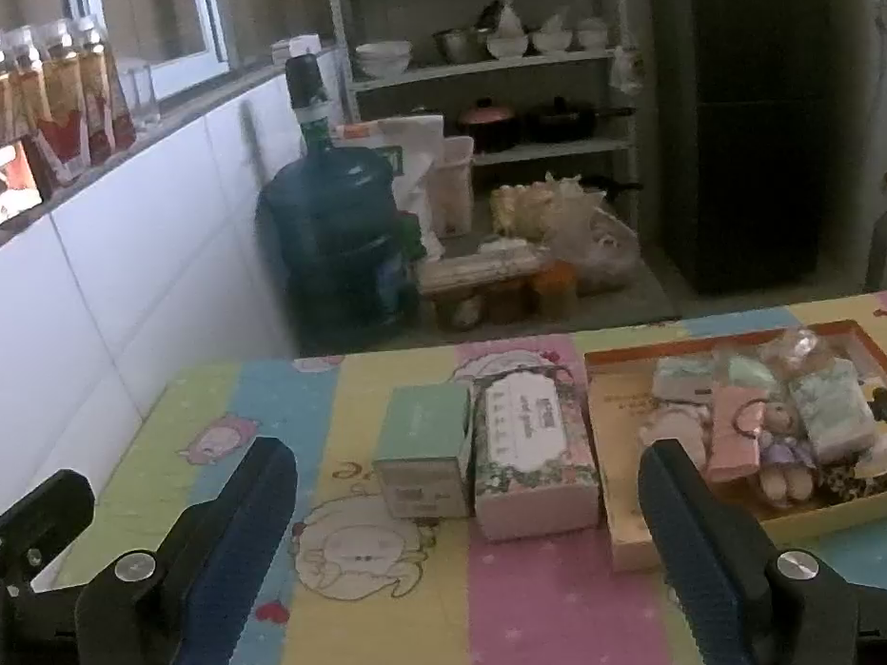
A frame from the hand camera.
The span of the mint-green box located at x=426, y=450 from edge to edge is 7.0 centimeters.
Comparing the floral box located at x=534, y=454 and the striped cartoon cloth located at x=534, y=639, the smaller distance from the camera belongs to the striped cartoon cloth.
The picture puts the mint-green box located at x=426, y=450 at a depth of 40.7 centimeters.
